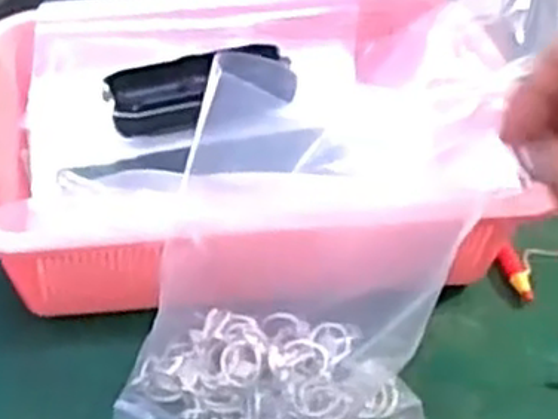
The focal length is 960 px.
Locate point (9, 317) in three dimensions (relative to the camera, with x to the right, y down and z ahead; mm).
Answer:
(-141, 57, 498)

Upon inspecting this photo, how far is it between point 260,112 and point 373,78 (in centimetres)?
8.7

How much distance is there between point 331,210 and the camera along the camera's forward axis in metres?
0.434

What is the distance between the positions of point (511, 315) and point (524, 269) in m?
0.030

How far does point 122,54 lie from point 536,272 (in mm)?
264

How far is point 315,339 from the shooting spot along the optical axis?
1.517 ft

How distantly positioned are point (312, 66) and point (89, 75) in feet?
0.468

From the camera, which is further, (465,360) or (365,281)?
(465,360)

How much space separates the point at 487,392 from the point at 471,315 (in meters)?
0.050

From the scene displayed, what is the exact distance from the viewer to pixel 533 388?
481mm

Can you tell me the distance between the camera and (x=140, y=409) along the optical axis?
0.455 metres

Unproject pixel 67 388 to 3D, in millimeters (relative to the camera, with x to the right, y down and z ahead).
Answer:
(-103, 87, 466)

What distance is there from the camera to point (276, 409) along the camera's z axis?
1.434 ft

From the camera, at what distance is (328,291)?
0.435 meters

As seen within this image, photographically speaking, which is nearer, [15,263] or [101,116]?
[15,263]

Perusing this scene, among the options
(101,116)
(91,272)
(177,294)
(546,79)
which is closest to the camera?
(546,79)

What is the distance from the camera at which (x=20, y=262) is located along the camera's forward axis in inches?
18.31

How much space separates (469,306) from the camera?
1.717 feet

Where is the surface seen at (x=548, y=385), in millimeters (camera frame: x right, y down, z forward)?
(128, 83, 483)

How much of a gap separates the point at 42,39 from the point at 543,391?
1.142ft

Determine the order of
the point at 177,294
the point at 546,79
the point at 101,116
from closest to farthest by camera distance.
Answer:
the point at 546,79, the point at 177,294, the point at 101,116

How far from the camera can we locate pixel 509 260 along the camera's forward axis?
21.11 inches

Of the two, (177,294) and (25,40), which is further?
(25,40)
